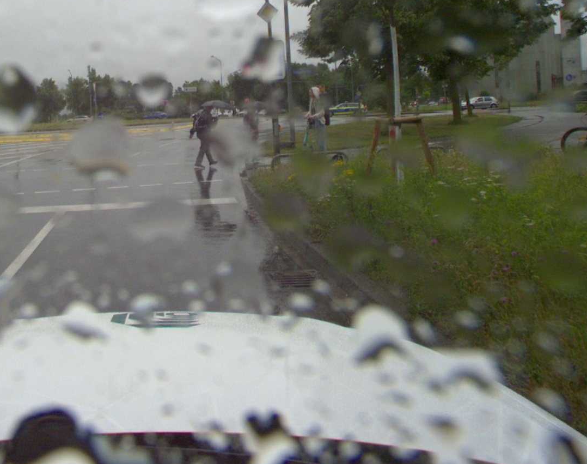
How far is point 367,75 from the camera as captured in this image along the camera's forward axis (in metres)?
31.6

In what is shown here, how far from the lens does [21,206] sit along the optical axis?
7851 mm

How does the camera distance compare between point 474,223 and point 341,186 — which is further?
point 341,186

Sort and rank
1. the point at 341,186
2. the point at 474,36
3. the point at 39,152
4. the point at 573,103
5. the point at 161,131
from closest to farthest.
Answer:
1. the point at 341,186
2. the point at 39,152
3. the point at 474,36
4. the point at 161,131
5. the point at 573,103

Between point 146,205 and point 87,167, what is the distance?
17721mm

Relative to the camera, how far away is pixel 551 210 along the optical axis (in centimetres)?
536

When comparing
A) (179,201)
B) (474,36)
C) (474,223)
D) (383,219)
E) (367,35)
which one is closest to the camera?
(474,223)

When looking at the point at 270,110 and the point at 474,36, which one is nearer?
the point at 270,110

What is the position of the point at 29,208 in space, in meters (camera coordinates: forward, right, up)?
(7.76, -4.13, 0.25)

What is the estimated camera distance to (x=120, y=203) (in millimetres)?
8444

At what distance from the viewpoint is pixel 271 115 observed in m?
13.6

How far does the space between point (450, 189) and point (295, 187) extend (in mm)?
2292

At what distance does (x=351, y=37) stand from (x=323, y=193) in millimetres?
16321

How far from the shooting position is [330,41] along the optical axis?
22124mm

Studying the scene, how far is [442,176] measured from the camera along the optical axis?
6.62 m

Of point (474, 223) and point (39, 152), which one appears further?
point (39, 152)

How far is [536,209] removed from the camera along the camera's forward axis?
220 inches

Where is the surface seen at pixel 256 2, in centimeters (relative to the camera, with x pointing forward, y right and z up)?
(1322, -87, 580)

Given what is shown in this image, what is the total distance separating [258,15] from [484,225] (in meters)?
10.3

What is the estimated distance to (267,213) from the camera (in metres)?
7.64

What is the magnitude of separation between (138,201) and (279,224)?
9.85 feet

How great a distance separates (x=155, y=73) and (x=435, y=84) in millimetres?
25252

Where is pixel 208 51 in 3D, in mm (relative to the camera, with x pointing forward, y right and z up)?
(47793, -7764, 16488)
